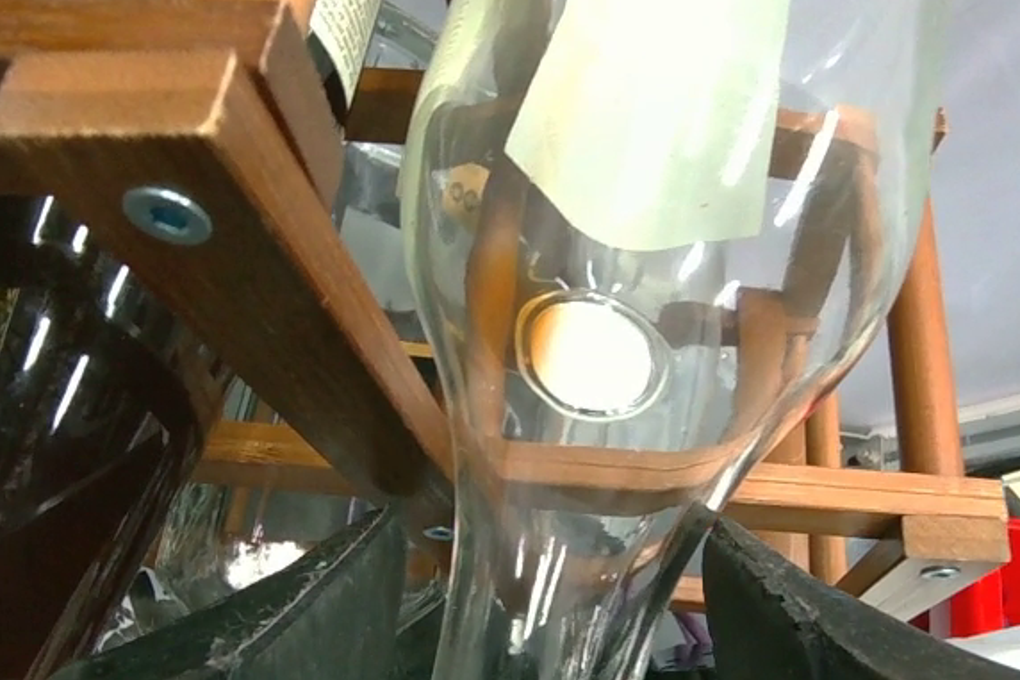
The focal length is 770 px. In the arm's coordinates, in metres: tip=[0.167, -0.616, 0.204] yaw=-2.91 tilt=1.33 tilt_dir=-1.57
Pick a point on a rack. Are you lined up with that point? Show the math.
Rack: pixel (82, 100)
Going straight down, the gripper lands at: (547, 525)
Offset right in the image: about -0.093 m
Offset up in the image: about 0.012 m
Image right, in the arm's axes = (cos(yaw), sin(yaw)) = (cos(-2.91), sin(-2.91)) = (-0.973, -0.230)
Image up, in the arm's axes = (-sin(yaw), cos(yaw)) = (0.230, -0.973)
Move = offset right * image right + offset up * image up = -0.093 * (-0.973, -0.230) + 0.012 * (0.230, -0.973) = (0.093, 0.010) m
Goal = tip + move = (0.167, -0.616) + (0.093, 0.010) = (0.260, -0.606) m
Distance to move = sqrt(0.093^2 + 0.010^2) = 0.094 m
Lined up (within 0.02 m)? 0.094 >= 0.02, so no
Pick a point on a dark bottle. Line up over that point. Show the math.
Dark bottle: pixel (20, 400)
Going straight down, the gripper lands at: (547, 525)
Offset right in the image: about -0.085 m
Offset up in the image: about 0.011 m
Image right, in the arm's axes = (cos(yaw), sin(yaw)) = (cos(-2.91), sin(-2.91)) = (-0.973, -0.230)
Image up, in the arm's axes = (-sin(yaw), cos(yaw)) = (0.230, -0.973)
Move = offset right * image right + offset up * image up = -0.085 * (-0.973, -0.230) + 0.011 * (0.230, -0.973) = (0.085, 0.009) m
Goal = tip + move = (0.167, -0.616) + (0.085, 0.009) = (0.252, -0.607) m
Distance to move = sqrt(0.085^2 + 0.009^2) = 0.085 m
Lined up to begin with (within 0.02 m)? 0.085 >= 0.02, so no
